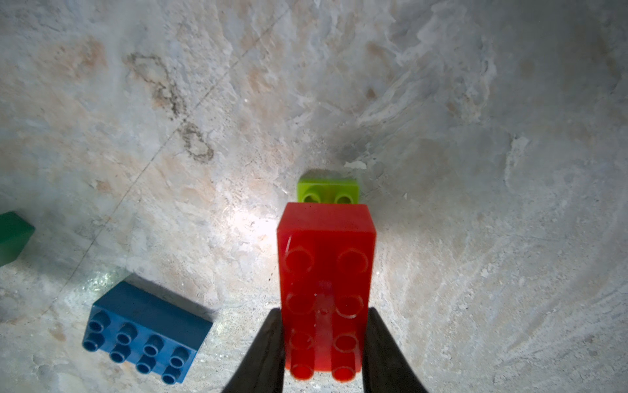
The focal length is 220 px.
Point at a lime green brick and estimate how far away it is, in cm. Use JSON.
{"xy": [310, 191], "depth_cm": 11.3}
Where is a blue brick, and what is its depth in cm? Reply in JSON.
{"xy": [147, 333], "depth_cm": 12.9}
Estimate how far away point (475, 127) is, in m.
0.109
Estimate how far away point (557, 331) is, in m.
0.144
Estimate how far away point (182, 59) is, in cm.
10.1
